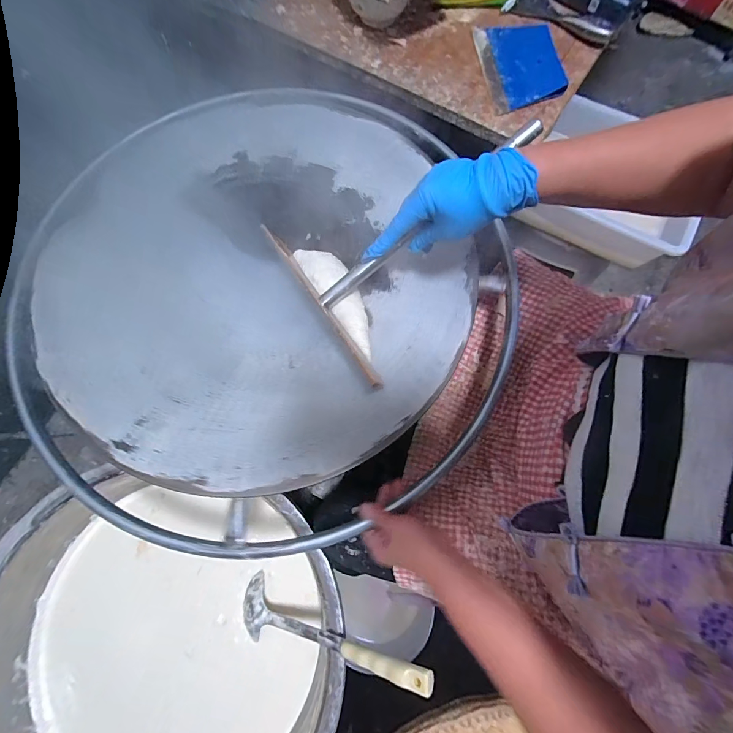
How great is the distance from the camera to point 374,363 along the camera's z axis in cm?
43.0

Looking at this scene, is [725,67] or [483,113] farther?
[725,67]

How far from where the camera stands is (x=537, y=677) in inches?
11.11

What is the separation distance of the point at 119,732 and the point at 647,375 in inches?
32.93

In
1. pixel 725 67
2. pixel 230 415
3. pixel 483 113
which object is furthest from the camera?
pixel 725 67

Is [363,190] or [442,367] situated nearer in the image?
[442,367]

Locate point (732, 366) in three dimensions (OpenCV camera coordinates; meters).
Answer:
(0.196, 0.000, 0.192)

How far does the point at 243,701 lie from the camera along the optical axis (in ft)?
1.81

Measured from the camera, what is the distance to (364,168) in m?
0.52

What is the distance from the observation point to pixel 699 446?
0.20 m

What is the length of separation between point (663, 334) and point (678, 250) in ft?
2.05

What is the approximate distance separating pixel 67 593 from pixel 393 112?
963 millimetres

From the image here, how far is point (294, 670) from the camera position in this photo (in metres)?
0.56

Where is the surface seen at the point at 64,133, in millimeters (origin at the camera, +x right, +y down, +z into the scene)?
(-866, -664, 1009)

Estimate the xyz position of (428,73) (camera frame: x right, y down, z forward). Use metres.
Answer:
(0.102, -0.488, 0.596)

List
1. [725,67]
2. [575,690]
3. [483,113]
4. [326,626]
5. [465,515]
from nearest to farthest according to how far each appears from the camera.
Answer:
[575,690], [465,515], [326,626], [483,113], [725,67]

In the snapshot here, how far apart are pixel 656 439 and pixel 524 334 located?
35.2cm

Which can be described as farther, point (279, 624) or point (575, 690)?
point (279, 624)

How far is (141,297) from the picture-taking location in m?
0.46

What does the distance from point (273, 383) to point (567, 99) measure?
2.137 ft

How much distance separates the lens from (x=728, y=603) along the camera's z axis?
0.531 feet

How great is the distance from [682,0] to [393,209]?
1.81 metres

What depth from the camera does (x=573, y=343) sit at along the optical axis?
1.604ft
